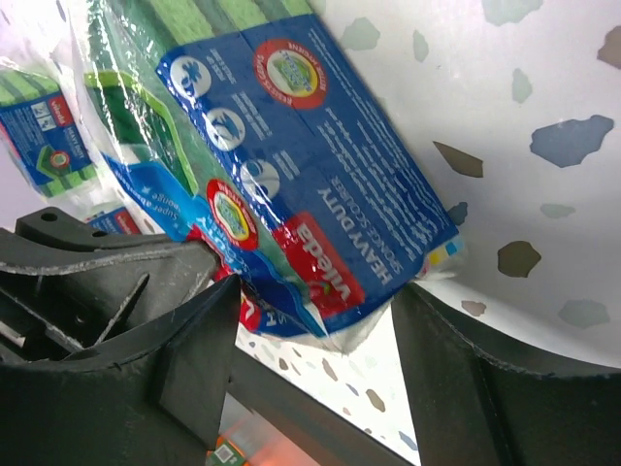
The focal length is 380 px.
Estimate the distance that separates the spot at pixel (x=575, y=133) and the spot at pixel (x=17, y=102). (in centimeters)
approx. 45.8 centimeters

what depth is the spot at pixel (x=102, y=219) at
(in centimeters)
approx. 42.1 centimeters

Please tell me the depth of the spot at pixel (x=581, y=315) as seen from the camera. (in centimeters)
approx. 11.8 centimeters

